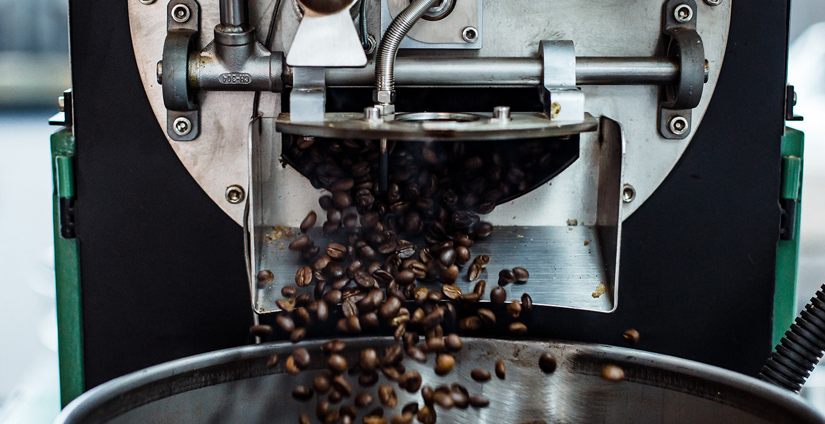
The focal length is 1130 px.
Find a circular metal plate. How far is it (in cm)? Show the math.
Location: (436, 127)
Edges: (276, 127), (597, 127)
Size in the image = 597 - 276 = 321 px
Actual size ≈ 17.7 cm
Depth = focal length * actual size / size in the image = 1130 * 17.7 / 321 = 62.3 cm
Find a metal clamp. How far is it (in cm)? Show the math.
Location: (560, 82)
Edges: (554, 41), (566, 119)
Size in the image = sqrt((566 - 554)^2 + (119 - 41)^2) = 79 px
Actual size ≈ 4.9 cm
Depth = focal length * actual size / size in the image = 1130 * 4.9 / 79 = 70.1 cm
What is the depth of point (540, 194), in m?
0.771
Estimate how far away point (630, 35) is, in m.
0.749
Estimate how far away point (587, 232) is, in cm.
76.7
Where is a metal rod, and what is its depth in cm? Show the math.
Location: (511, 72)
Edges: (326, 74), (677, 72)
Size in the image = sqrt((677 - 326)^2 + (74 - 72)^2) = 351 px
Actual size ≈ 22.1 cm
Depth = focal length * actual size / size in the image = 1130 * 22.1 / 351 = 71.1 cm
